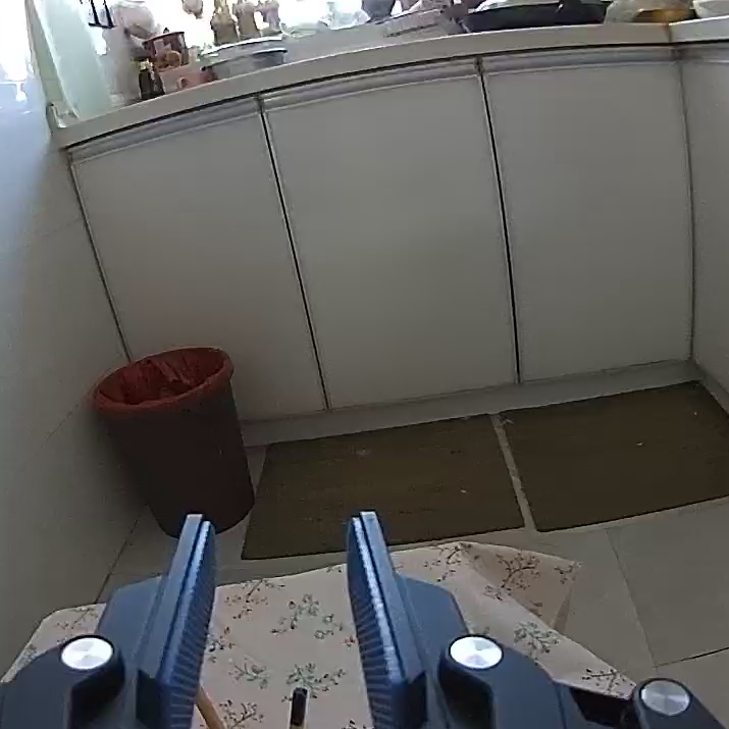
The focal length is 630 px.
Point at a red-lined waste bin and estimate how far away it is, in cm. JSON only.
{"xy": [166, 409], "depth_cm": 102.5}
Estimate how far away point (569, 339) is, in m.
1.181
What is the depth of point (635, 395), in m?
1.222
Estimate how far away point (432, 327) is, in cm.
121.1
